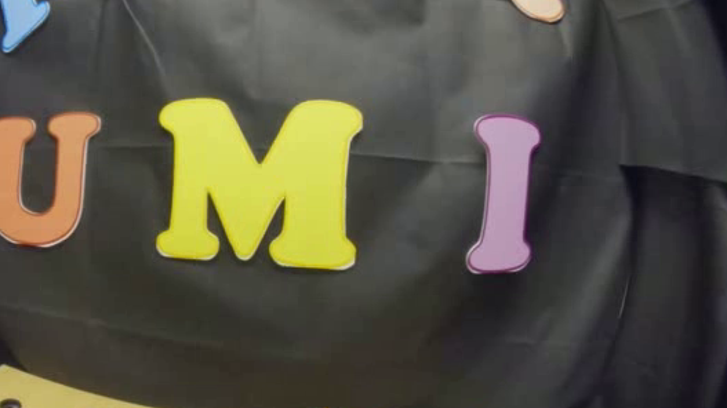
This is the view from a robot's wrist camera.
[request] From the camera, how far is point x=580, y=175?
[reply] About 88.4 centimeters
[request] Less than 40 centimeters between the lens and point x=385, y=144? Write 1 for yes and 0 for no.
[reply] 0
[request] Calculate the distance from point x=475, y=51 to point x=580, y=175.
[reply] About 34.6 centimeters
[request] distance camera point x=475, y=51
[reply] About 85.1 centimeters
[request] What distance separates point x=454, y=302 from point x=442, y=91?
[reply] About 45.0 centimeters
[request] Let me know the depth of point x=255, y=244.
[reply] About 82.5 centimeters
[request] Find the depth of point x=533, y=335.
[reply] About 88.9 centimeters
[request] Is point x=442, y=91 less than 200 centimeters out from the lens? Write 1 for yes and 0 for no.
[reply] 1
